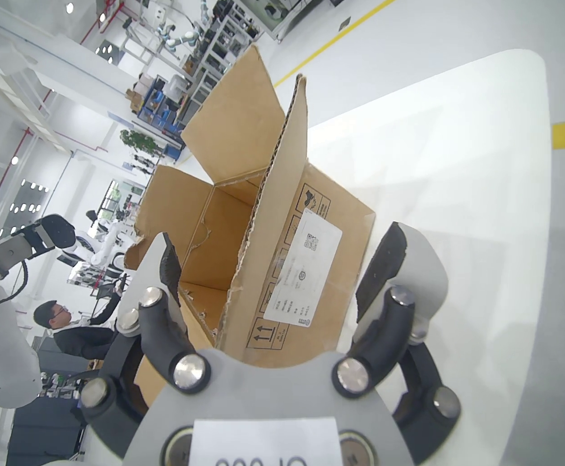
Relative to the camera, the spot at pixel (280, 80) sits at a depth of 2.447 metres.
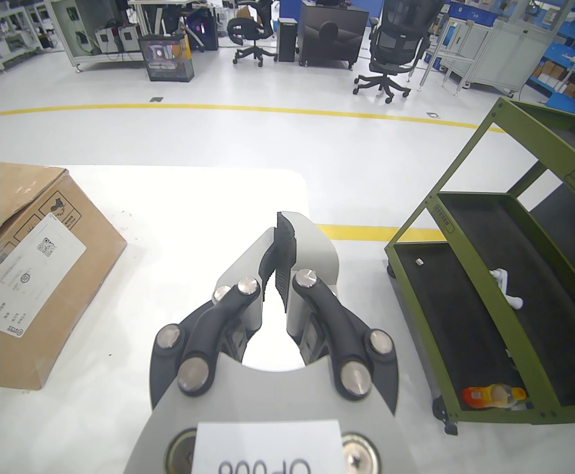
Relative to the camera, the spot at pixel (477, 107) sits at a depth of 2.388 metres.
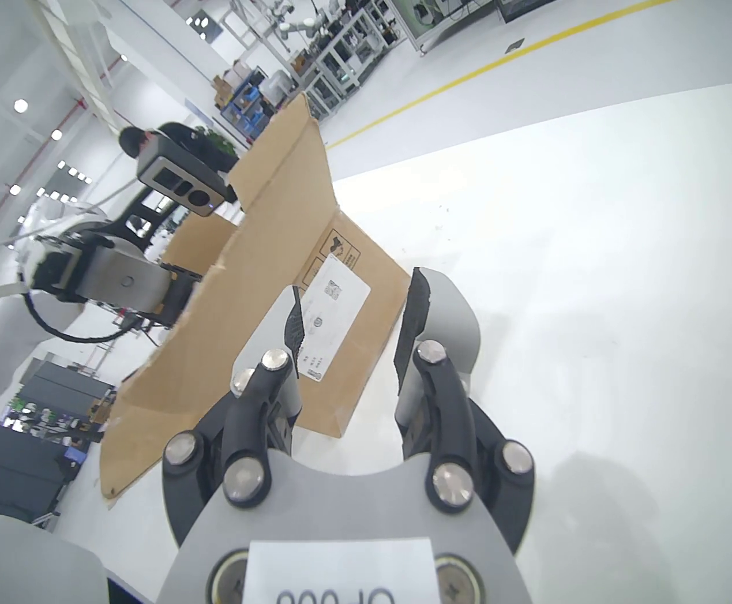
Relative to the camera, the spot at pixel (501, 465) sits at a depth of 0.064 metres.
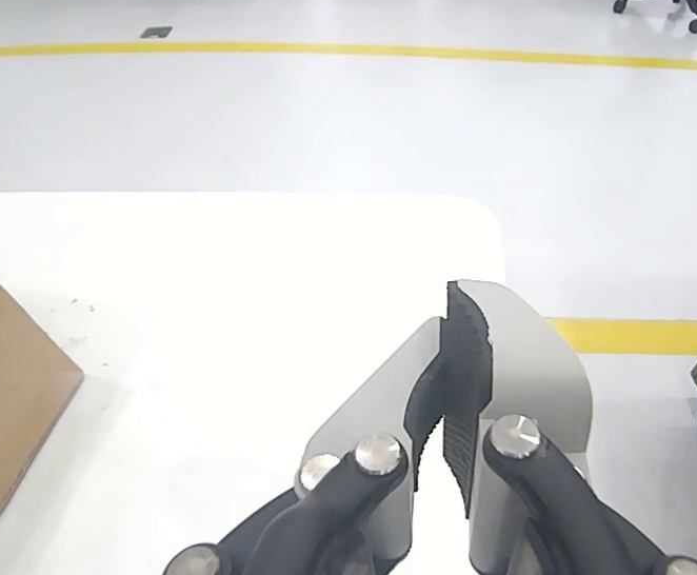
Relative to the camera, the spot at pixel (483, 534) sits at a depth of 0.085 metres.
